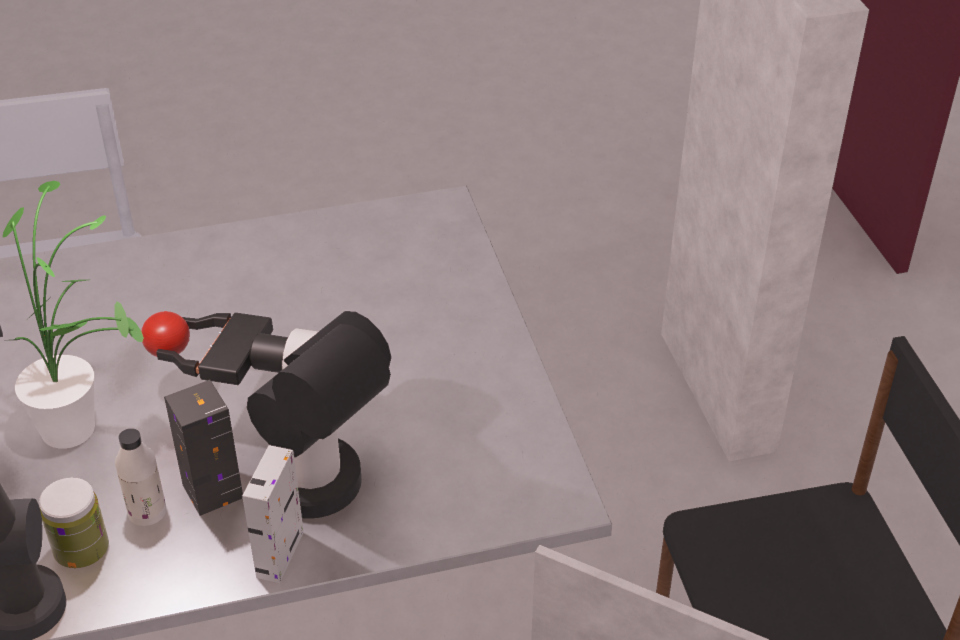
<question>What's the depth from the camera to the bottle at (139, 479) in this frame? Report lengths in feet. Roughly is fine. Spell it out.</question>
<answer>six feet</answer>
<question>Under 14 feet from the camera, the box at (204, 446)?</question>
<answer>yes</answer>
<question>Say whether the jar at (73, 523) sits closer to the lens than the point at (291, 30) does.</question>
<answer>yes</answer>
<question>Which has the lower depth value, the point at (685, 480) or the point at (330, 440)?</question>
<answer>the point at (330, 440)</answer>
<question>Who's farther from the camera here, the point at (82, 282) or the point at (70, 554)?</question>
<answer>the point at (82, 282)</answer>
